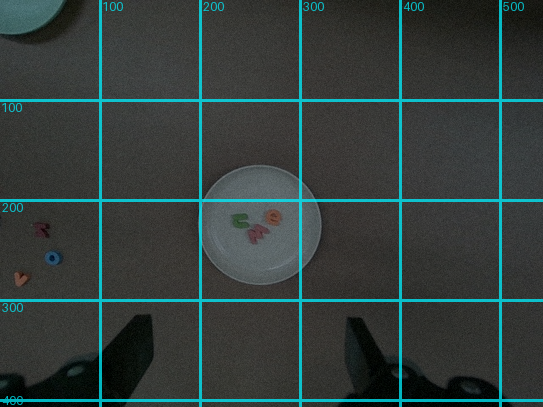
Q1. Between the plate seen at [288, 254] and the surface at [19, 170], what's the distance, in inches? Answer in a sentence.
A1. In the real scene, the plate seen at [288, 254] and the surface at [19, 170] are separated by 18.7 inches, point to point.

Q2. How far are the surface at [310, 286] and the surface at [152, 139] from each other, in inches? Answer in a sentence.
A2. In the real scene, the surface at [310, 286] and the surface at [152, 139] are separated by 14.3 inches, point to point.

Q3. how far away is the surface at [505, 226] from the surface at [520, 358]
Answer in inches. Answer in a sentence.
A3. The distance from the surface at [520, 358] to the surface at [505, 226] is 9.7 inches.

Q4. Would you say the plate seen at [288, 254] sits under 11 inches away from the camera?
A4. no

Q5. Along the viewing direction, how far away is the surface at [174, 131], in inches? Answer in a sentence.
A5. Relative to the camera, the surface at [174, 131] sits at a depth of 21.0 inches.

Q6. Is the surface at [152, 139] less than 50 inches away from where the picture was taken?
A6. yes

